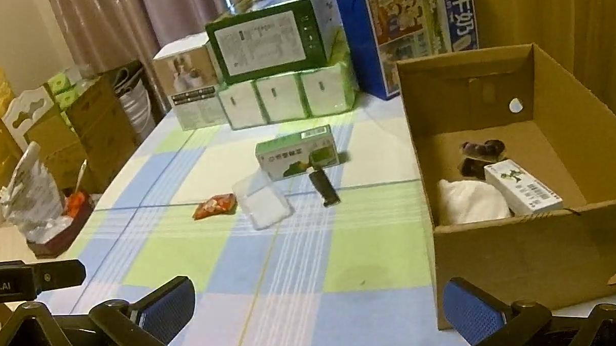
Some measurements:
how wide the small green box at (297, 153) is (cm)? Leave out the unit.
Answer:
6.2
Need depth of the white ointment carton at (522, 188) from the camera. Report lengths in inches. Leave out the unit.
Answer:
14.8
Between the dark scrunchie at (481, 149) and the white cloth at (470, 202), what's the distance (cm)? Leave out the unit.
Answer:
11.0
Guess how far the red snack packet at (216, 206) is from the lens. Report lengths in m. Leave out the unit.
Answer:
0.561
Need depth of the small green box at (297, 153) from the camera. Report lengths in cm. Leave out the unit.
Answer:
56.3
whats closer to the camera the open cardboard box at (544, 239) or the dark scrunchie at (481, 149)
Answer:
open cardboard box
